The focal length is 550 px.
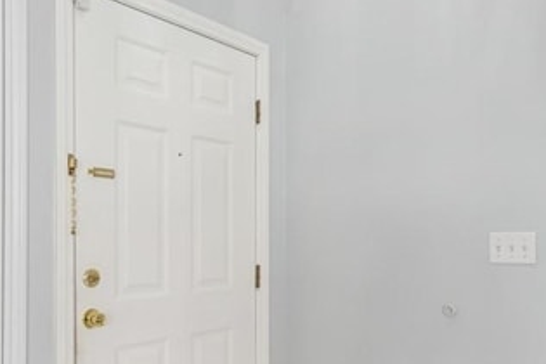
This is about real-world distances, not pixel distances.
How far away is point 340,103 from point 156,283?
112 centimetres

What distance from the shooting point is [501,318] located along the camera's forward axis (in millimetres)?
1939

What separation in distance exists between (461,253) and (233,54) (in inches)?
49.3

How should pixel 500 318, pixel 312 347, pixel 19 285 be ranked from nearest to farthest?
pixel 19 285 → pixel 500 318 → pixel 312 347

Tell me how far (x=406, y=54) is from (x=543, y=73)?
536 millimetres

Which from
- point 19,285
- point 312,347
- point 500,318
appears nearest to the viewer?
point 19,285

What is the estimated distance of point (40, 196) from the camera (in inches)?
66.0

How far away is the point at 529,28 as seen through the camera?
198 centimetres

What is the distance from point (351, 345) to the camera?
2333 millimetres

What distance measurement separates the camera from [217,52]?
2.35m

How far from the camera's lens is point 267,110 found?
2569 millimetres

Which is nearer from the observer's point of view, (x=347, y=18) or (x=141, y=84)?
(x=141, y=84)

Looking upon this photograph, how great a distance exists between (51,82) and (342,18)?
1.31 m

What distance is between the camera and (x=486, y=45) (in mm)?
2071

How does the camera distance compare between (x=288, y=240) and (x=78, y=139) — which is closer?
(x=78, y=139)

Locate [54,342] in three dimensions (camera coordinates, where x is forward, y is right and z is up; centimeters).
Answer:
(167, -69, -51)

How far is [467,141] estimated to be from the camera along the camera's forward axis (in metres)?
2.09

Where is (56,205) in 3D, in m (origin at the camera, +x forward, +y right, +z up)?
(1.72, -0.68, -0.08)

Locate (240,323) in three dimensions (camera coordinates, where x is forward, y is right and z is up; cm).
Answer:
(236, -15, -62)

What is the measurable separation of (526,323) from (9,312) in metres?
1.69

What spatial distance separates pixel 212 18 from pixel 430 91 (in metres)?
0.92

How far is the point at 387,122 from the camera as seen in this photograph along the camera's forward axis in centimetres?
231
